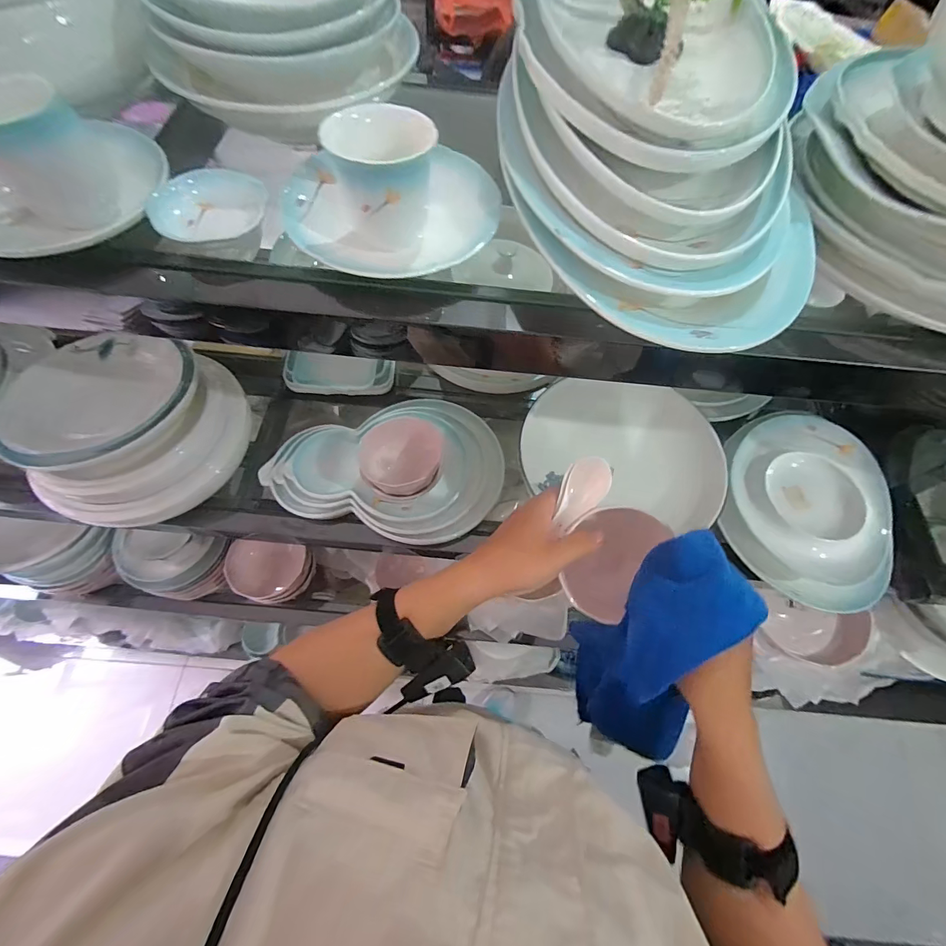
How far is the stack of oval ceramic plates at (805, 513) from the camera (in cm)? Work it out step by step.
Edge pixels: (805, 413), (805, 606)
Physical size ~ 28.9 cm
Apparent size = 606 - 413 = 193 px
Focal length ~ 410 px
Distance from the camera = focal length * physical size / apparent size = 410 * 28.9 / 193 = 61.4 cm
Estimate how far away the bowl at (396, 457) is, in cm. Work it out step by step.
Edge pixels: (358, 456), (442, 456)
Physical size ~ 12.2 cm
Apparent size = 442 - 358 = 84 px
Distance from the camera = focal length * physical size / apparent size = 410 * 12.2 / 84 = 59.5 cm
